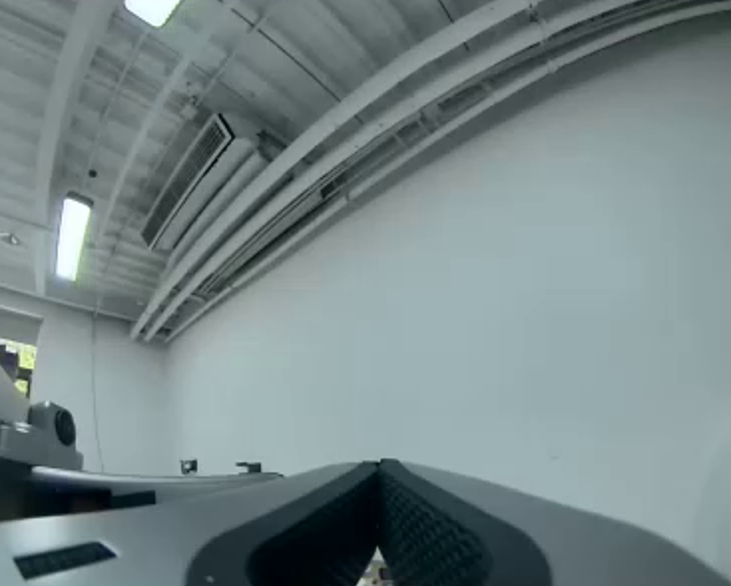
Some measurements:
What's the z-distance of the point at (361, 112) from the camera?

Approx. 1.57 m.

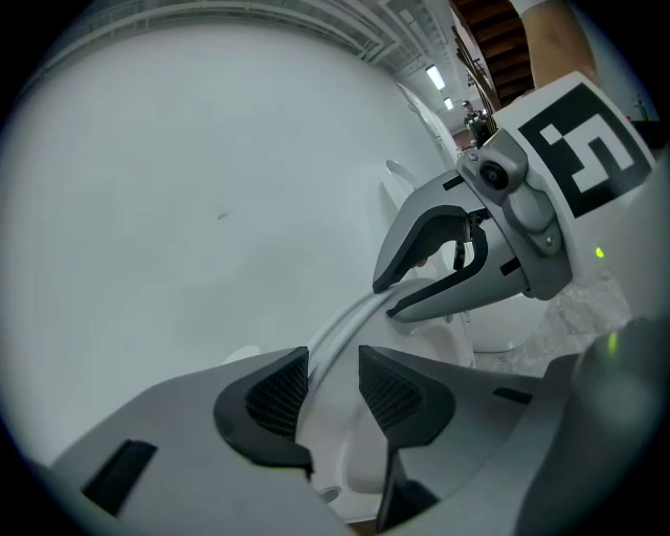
What's the z-distance of the point at (281, 309) from the camera?

Approx. 0.35 m.

